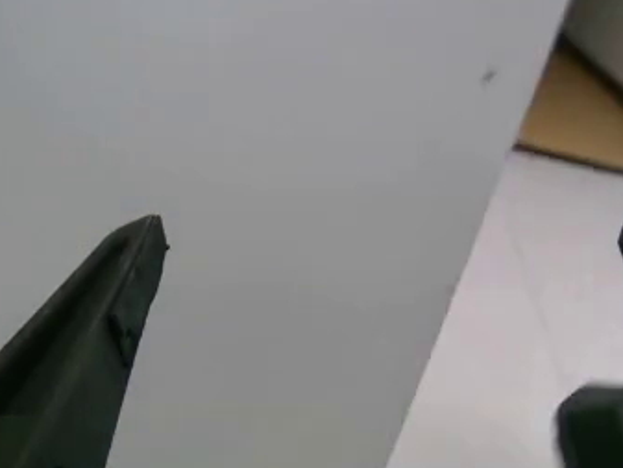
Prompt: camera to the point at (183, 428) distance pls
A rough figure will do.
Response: 0.55 m

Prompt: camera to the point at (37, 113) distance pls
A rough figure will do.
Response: 0.41 m

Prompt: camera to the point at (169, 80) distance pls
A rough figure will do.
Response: 0.40 m

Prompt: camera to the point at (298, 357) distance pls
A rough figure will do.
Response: 0.52 m

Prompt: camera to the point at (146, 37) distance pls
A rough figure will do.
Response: 0.39 m

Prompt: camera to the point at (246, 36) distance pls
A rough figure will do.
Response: 0.39 m

